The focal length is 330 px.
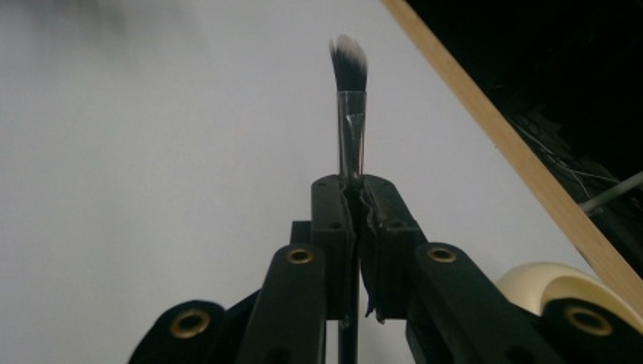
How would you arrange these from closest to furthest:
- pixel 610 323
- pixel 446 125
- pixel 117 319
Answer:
pixel 610 323, pixel 117 319, pixel 446 125

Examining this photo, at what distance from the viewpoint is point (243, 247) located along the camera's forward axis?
24.0cm

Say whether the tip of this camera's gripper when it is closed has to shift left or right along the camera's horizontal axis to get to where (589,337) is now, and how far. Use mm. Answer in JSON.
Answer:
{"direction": "right", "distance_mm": 33}

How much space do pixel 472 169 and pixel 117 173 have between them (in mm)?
348

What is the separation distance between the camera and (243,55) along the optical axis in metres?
0.364

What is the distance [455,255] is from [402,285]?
16 mm

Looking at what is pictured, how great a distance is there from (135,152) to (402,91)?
312mm

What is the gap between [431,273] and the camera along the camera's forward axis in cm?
6.3

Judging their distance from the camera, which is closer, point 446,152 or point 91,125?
point 91,125

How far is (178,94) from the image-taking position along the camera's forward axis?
30.3 cm

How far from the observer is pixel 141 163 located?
253 millimetres

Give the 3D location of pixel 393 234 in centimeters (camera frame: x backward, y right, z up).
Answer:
(-7.5, 1.6, -1.2)

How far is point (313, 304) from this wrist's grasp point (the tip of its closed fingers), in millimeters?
59

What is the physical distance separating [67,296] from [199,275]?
73 mm

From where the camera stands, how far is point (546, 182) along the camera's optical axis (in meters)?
0.425

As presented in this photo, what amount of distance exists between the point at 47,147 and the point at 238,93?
16.1cm

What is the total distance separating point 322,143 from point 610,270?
352 mm

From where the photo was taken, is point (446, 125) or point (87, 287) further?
point (446, 125)

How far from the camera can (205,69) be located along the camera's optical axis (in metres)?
0.334

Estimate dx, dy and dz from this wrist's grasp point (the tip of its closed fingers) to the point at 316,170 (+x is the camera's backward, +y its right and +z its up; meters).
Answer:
(-0.191, -0.013, 0.017)

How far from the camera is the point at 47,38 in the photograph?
0.292m

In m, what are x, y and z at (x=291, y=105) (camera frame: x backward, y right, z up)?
(-0.343, -0.030, 0.079)

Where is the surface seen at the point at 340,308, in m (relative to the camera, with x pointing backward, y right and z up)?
(-0.078, 0.005, -0.030)

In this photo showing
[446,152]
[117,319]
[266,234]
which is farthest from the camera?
[446,152]

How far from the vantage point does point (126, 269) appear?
0.683 feet

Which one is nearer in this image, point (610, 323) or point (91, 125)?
point (610, 323)

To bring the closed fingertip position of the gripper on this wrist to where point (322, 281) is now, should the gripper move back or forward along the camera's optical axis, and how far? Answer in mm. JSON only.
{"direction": "back", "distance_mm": 51}
